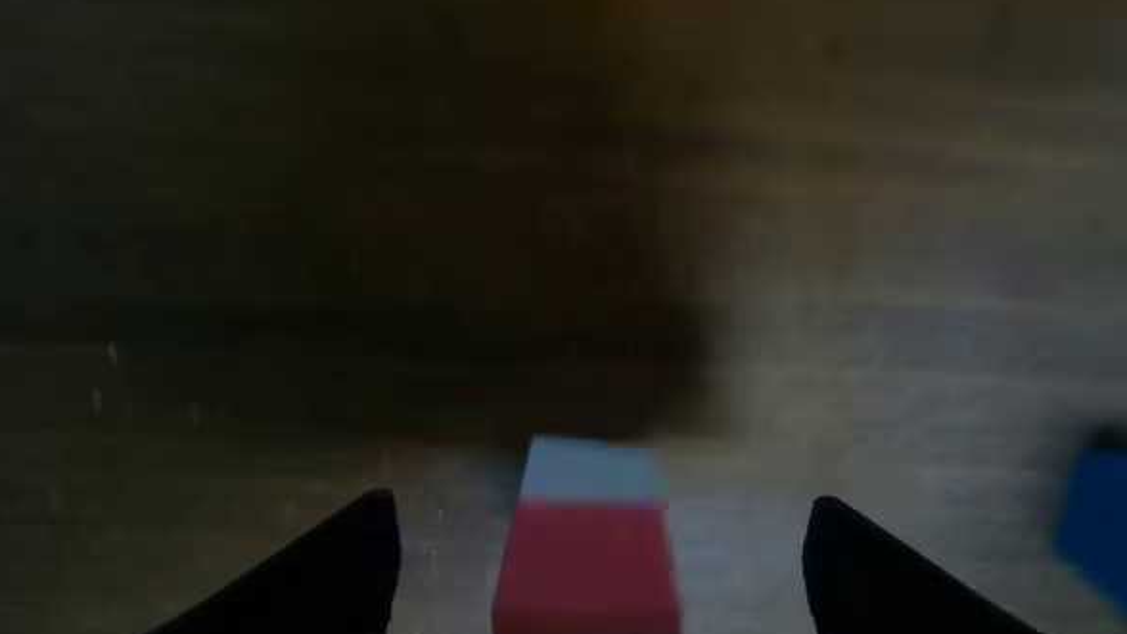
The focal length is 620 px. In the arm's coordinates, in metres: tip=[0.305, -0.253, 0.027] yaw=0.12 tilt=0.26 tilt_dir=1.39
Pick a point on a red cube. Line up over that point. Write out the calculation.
Red cube: at (591, 569)
Spot straight below the gripper: (595, 534)
Offset right in the image ~ -0.001 m
Offset up in the image ~ -0.002 m
Image right, in the arm's axes = (cos(yaw), sin(yaw)) = (cos(0.12), sin(0.12)) = (0.993, 0.120)
Image up, in the arm's axes = (-sin(yaw), cos(yaw)) = (-0.120, 0.993)
Move = offset right * image right + offset up * image up = -0.001 * (0.993, 0.120) + (-0.002) * (-0.120, 0.993) = (-0.001, -0.002) m
Goal = tip + move = (0.305, -0.253) + (-0.001, -0.002) = (0.304, -0.255) m
Length of the move = sqrt((-0.001)**2 + (-0.002)**2) = 0.002 m
Already lined up (within 0.02 m)? 0.002 < 0.02, so yes
